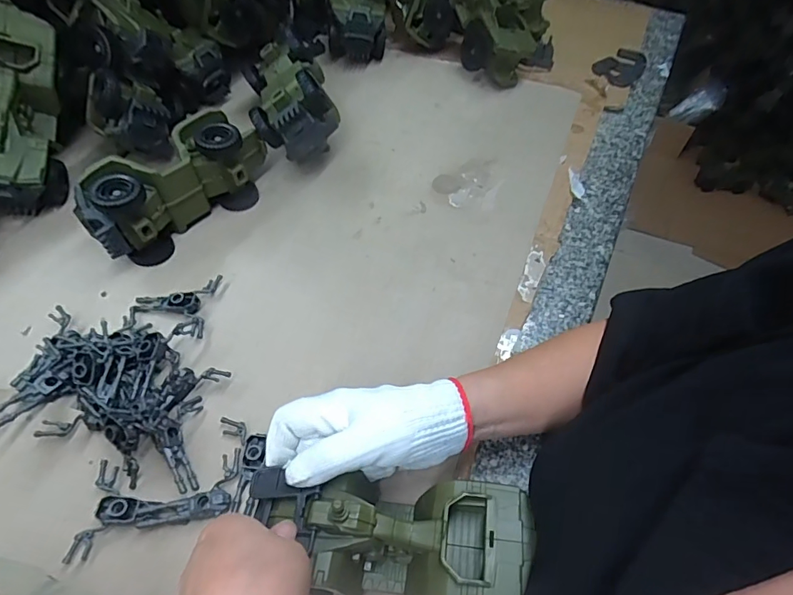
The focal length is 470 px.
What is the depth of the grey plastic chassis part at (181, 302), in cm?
44.9
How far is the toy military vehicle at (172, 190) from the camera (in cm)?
48.5
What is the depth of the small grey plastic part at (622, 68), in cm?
71.3
